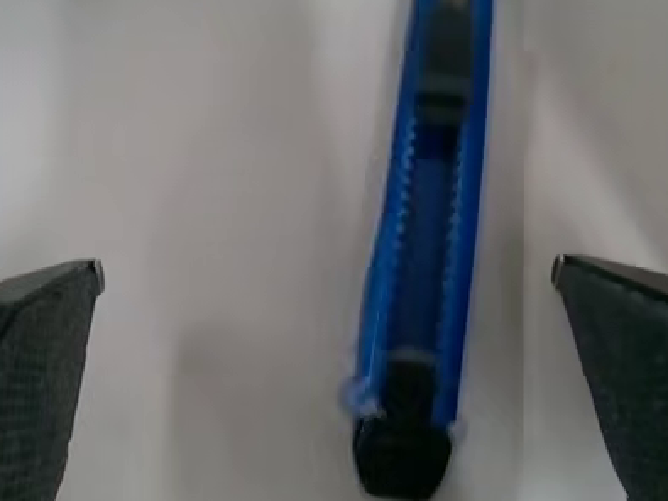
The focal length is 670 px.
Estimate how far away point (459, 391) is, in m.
0.105
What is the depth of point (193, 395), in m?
0.112
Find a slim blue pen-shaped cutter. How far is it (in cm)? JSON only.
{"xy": [410, 351], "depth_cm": 10.5}
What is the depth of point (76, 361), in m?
0.091
